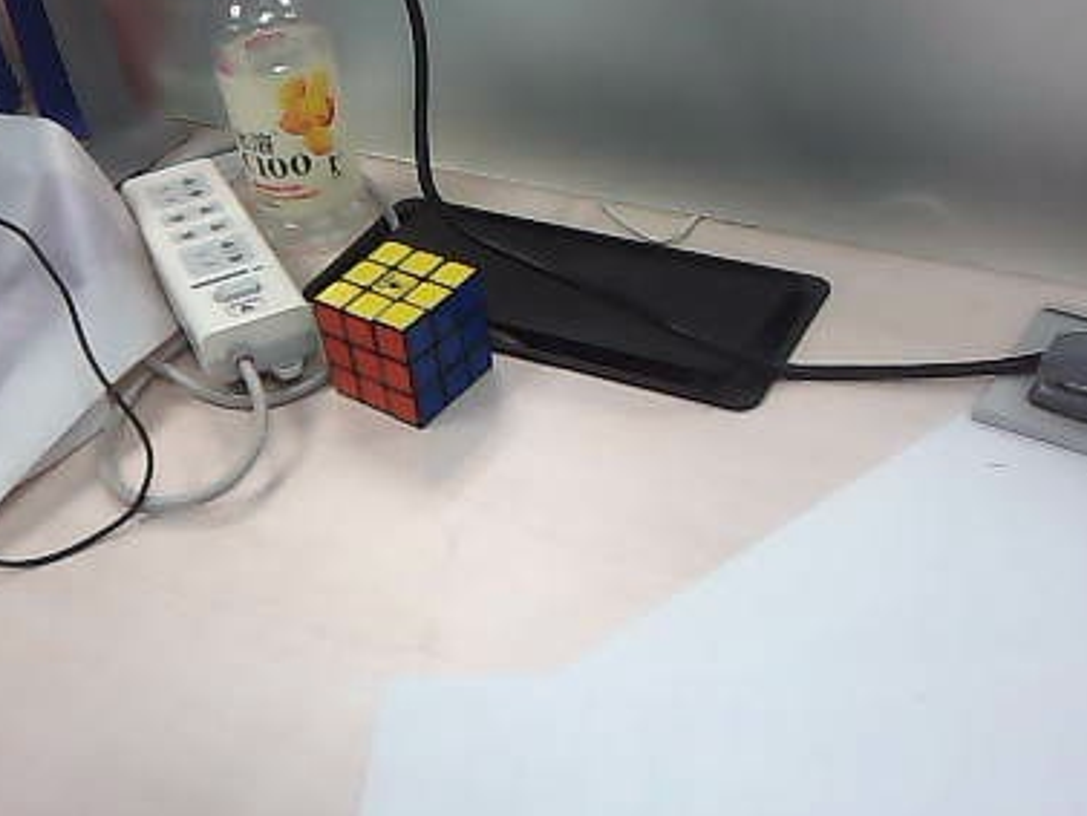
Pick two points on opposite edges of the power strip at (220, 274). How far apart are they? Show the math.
Real size ≈ 5.7 cm
Endpoints: (171, 297), (271, 252)
Apparent size = sqrt((271 - 171)^2 + (297 - 252)^2) = 110 px
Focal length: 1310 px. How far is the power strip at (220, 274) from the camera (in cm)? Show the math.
Distance = focal length * real size / apparent size = 1310 * 5.7 / 110 = 67.9 cm
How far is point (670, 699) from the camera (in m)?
0.49
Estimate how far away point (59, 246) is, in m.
0.67
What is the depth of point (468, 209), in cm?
76.6
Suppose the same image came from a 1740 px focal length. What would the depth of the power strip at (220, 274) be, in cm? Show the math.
Distance = focal length * real size / apparent size = 1740 * 5.7 / 110 = 90.2 cm
